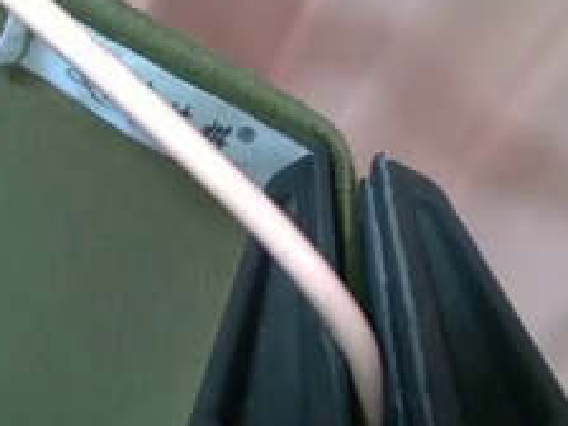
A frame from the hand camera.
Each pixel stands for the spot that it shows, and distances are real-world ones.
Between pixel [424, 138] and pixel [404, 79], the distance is fifty millimetres.
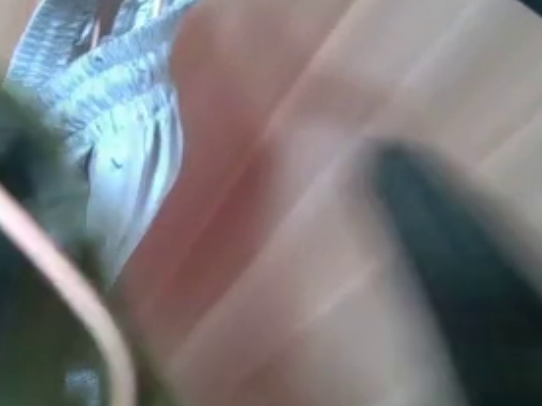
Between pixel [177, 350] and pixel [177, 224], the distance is two hundred twenty-seven millimetres.
